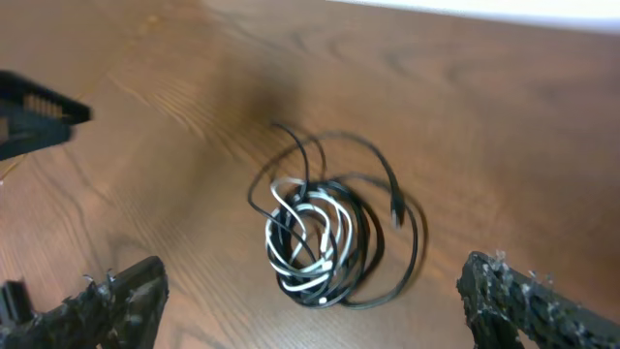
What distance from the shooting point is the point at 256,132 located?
49.3cm

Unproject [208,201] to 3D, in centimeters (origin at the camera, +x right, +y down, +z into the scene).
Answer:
(-14.6, 4.2, 46.8)

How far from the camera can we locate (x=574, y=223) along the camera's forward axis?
276 mm

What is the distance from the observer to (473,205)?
0.317 metres

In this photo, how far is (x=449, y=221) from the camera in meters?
0.320

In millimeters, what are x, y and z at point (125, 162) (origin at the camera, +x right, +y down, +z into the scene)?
(-350, -20, 603)

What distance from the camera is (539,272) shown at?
27.1cm

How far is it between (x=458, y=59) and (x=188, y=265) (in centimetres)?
45.0

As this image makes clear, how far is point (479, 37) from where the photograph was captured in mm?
404

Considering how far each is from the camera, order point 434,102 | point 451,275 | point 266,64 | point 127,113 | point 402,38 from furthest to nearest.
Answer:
point 127,113
point 266,64
point 402,38
point 434,102
point 451,275

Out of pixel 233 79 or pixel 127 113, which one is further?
pixel 127 113

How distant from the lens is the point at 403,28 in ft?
1.520

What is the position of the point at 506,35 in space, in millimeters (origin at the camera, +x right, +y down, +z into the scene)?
(249, -172, 389)

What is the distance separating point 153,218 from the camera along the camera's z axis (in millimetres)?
501

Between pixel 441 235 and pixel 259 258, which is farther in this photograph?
pixel 259 258

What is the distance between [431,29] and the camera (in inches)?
17.39

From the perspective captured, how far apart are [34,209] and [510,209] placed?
856 mm

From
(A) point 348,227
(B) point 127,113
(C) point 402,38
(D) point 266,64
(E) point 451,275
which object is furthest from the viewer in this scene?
(B) point 127,113

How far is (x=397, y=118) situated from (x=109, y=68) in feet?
2.618

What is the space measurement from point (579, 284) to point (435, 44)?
32.2cm

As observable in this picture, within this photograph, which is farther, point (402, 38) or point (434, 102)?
point (402, 38)

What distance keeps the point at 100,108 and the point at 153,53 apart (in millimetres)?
183

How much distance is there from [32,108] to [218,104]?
29.1 centimetres
